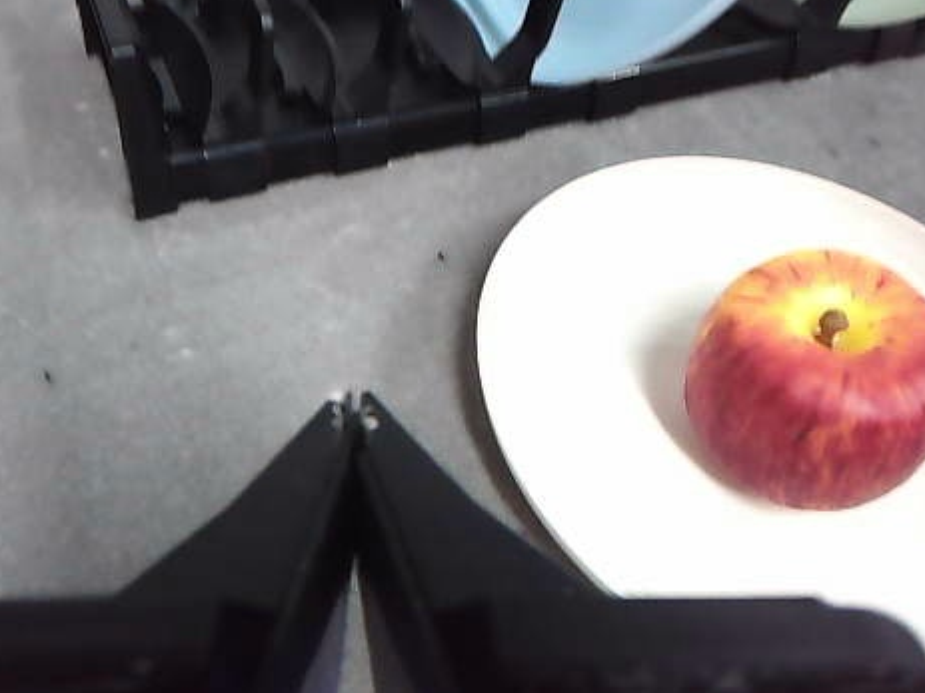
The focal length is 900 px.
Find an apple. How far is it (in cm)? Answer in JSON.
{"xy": [824, 382], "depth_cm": 24.2}
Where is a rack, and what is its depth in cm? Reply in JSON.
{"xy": [358, 60], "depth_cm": 39.0}
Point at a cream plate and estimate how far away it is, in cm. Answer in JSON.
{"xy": [636, 362], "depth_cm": 30.8}
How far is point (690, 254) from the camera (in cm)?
34.0
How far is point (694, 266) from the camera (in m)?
0.34
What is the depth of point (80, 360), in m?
0.30
